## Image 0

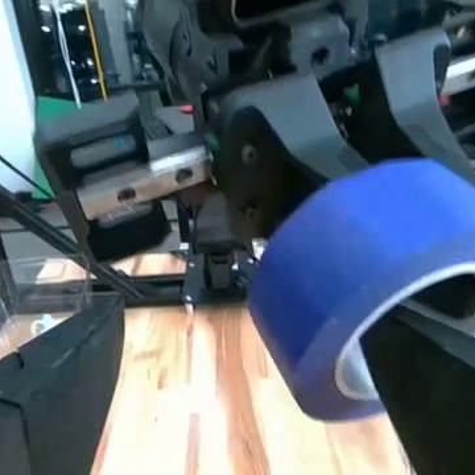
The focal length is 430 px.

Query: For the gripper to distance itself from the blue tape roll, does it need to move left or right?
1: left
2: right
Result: 1
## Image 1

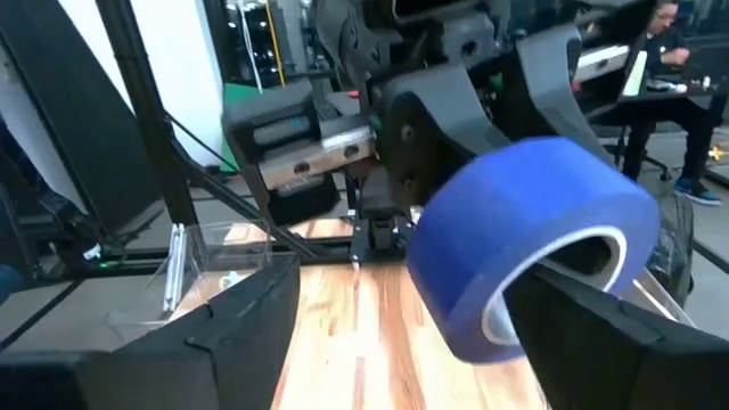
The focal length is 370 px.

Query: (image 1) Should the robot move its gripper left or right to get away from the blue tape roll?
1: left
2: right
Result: 1
